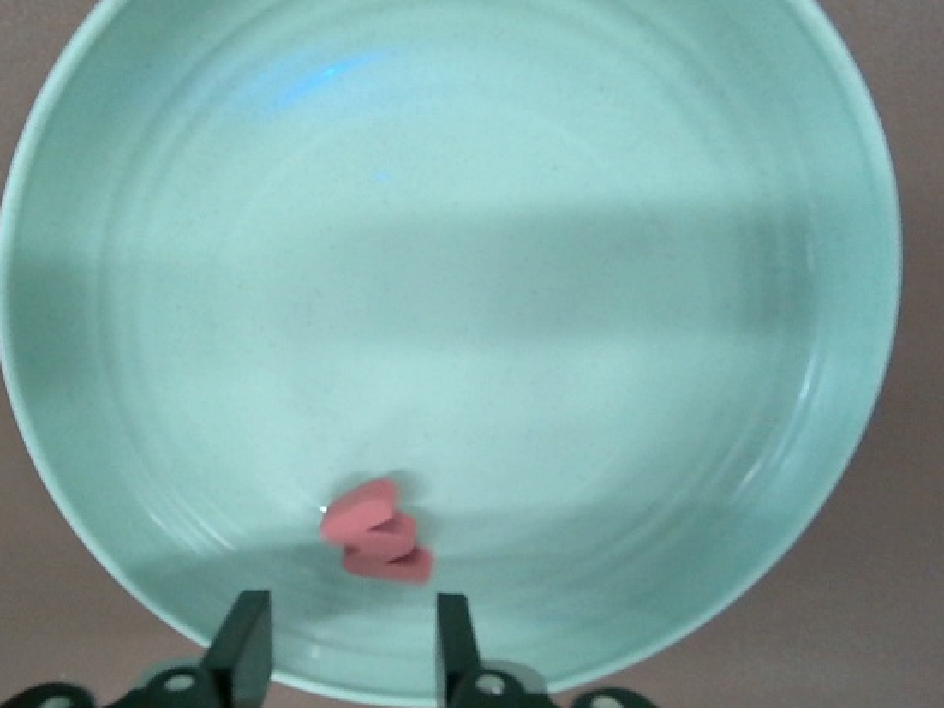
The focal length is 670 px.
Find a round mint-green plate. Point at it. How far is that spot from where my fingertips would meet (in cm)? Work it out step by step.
Where the fingertips would meet: at (356, 633), depth: about 16.4 cm
Round mint-green plate: at (535, 251), depth: about 15.9 cm
Forward = object depth - fingertip depth = 15.9 - 16.4 = -0.5 cm
Right of the fingertips: about 4.3 cm
Down from the fingertips: about -9.3 cm
Distance = sqrt(forward^2 + right^2 + down^2) = sqrt((-0.5)^2 + 4.3^2 + (-9.3)^2) = 10.3 cm
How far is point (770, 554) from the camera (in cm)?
16.7
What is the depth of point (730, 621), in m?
0.209
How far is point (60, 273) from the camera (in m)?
0.148
